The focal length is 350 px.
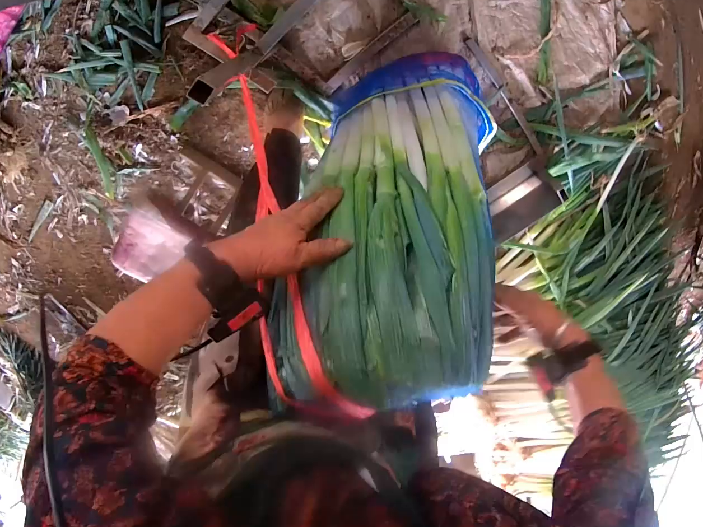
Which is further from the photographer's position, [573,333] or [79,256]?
[79,256]

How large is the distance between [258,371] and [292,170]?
453mm

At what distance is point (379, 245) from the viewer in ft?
1.157

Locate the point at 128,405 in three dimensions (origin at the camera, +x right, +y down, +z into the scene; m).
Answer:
(-0.177, 0.107, 0.212)

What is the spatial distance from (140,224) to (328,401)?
22.12 inches

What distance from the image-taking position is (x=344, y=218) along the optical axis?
0.393 meters

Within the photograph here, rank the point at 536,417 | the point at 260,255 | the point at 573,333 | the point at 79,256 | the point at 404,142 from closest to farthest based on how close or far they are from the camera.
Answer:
the point at 260,255 → the point at 573,333 → the point at 404,142 → the point at 79,256 → the point at 536,417

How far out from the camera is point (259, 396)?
1.315 ft

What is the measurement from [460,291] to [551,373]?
0.617ft

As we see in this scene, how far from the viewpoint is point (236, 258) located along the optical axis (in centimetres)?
31.3

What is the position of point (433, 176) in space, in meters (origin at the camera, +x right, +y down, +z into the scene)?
(0.103, -0.111, 0.417)

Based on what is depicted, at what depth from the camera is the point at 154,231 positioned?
2.112 feet

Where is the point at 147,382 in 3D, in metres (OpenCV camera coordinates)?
(-0.174, 0.096, 0.242)

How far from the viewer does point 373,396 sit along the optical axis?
1.010ft

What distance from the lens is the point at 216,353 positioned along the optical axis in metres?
0.410

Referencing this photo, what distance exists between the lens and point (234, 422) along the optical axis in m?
0.379

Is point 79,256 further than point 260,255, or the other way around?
point 79,256

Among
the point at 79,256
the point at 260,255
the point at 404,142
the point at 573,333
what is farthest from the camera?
the point at 79,256

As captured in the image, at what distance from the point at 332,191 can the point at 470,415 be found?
1.274 meters

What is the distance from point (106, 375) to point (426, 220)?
0.347 metres

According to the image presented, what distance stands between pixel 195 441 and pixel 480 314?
1.208 ft

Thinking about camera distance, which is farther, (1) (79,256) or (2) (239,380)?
(1) (79,256)

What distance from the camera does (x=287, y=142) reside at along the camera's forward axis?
2.320 ft
